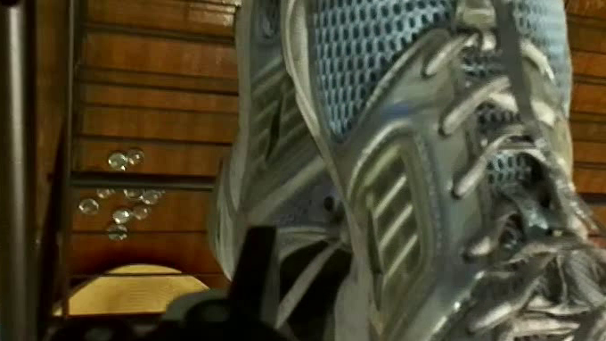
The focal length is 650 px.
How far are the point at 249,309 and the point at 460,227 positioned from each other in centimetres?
9.6

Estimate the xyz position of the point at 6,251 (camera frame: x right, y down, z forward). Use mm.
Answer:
(-111, 30, 248)

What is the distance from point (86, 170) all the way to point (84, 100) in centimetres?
8.0

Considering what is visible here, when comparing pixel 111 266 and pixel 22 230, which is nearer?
pixel 22 230

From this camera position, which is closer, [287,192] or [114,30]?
[287,192]

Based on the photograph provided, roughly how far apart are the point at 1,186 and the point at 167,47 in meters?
0.427

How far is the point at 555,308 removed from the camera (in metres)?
0.187

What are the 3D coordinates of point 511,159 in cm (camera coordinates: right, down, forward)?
(6.6, -0.3, 20.4)

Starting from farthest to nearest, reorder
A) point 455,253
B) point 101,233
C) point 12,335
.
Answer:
point 101,233 → point 12,335 → point 455,253

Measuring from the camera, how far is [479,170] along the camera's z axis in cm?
20.0

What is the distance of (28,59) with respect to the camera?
0.709ft

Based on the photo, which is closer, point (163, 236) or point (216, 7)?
point (216, 7)

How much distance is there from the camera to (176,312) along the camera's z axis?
11.9 centimetres

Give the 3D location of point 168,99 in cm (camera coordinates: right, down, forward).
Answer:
(-13.6, -7.2, 67.3)

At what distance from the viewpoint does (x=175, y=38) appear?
2.102ft

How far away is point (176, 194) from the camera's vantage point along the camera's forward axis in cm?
73.8

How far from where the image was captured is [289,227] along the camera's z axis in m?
0.270

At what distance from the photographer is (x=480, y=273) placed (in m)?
0.191

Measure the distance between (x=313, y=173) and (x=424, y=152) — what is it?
6.5 cm

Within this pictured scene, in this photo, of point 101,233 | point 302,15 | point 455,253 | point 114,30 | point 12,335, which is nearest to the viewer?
point 455,253

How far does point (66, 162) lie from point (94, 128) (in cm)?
9.3

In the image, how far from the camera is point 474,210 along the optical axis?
19.9 centimetres

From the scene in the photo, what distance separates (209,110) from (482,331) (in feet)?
1.752
